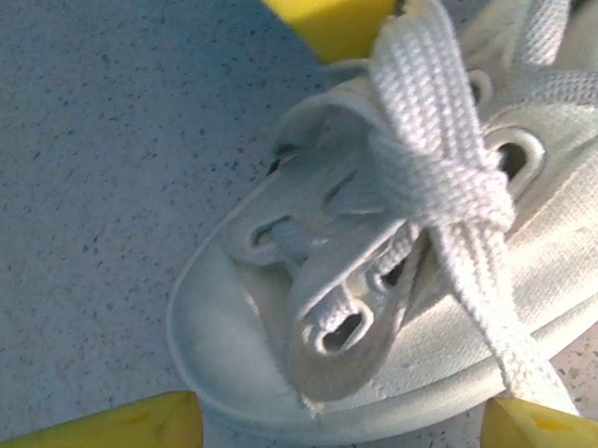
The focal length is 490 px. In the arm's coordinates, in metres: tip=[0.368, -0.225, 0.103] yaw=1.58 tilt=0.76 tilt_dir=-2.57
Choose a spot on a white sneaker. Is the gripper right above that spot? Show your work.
White sneaker: pixel (343, 314)
Spot straight below the gripper: (422, 391)
Error right in the image ≈ -0.017 m
Error up in the image ≈ 0.021 m
Image right, in the arm's axes = (cos(yaw), sin(yaw)) = (cos(1.58), sin(1.58)) = (-0.009, 1.000)
Image up, in the arm's axes = (-sin(yaw), cos(yaw)) = (-1.000, -0.009)
Move = error right × image right + error up × image up = -0.017 × (-0.009, 1.000) + 0.021 × (-1.000, -0.009) = (-0.021, -0.017) m
Goal = tip + move = (0.368, -0.225) + (-0.021, -0.017) = (0.347, -0.242) m
Distance to move = √((-0.021)² + (-0.017)²) = 0.027 m
Lined up (within 0.02 m)? 0.027 ≥ 0.02, so no
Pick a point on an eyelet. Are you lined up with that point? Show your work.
Eyelet: pixel (523, 151)
Spot straight below the gripper: (422, 391)
Error right in the image ≈ 0.033 m
Error up in the image ≈ 0.052 m
Image right, in the arm's axes = (cos(yaw), sin(yaw)) = (cos(1.58), sin(1.58)) = (-0.009, 1.000)
Image up, in the arm's axes = (-sin(yaw), cos(yaw)) = (-1.000, -0.009)
Move = error right × image right + error up × image up = 0.033 × (-0.009, 1.000) + 0.052 × (-1.000, -0.009) = (-0.052, 0.033) m
Goal = tip + move = (0.368, -0.225) + (-0.052, 0.033) = (0.316, -0.192) m
Distance to move = √((-0.052)² + 0.033²) = 0.062 m
Lined up (within 0.02 m)? 0.062 ≥ 0.02, so no
